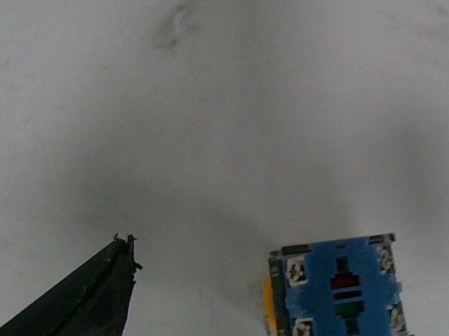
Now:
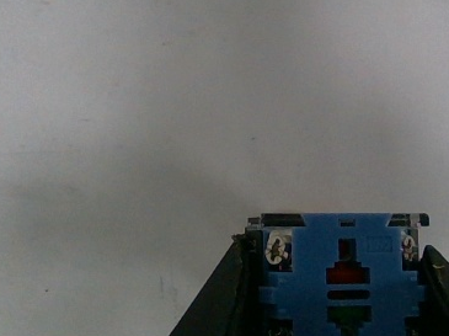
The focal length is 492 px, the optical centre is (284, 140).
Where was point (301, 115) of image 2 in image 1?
[310, 157]
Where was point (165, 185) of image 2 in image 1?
[202, 214]
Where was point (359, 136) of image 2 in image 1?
[357, 174]
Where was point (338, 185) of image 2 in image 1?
[341, 214]
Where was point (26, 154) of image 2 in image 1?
[90, 189]
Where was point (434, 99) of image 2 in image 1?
[417, 144]
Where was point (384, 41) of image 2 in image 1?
[376, 97]
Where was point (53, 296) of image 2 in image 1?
hidden
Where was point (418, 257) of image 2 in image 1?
on the gripper
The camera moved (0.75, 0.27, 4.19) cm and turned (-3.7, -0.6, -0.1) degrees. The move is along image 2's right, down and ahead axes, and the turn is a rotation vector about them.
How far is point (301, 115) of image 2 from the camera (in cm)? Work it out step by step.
Match in image 1: (310, 157)
Lens distortion: small
Corrected for the turn = (310, 157) rotated by (3.7, 0.6, 0.1) degrees = (315, 125)
Parallax in x = 315 - 301 = 14 px
Pixels from centre = 315 - 284 = 31 px
Depth = (focal length × move right - pixels from centre × move ahead) / parallax = (492 × 0.75 - 31 × 4.19) / 14 = (369 - 129.89) / 14 = 239.11 / 14 = 17.1 cm
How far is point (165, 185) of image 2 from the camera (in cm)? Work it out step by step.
Match in image 1: (202, 214)
Lens distortion: small
Corrected for the turn = (202, 214) rotated by (3.7, 0.6, 0.1) degrees = (208, 182)
Parallax in x = 208 - 165 = 43 px
Pixels from centre = 208 - 284 = -76 px
Depth = (focal length × move right - pixels from centre × move ahead) / parallax = (492 × 0.75 - (-76) × 4.19) / 43 = (369 - (-318.44)) / 43 = 687.44 / 43 = 16.0 cm
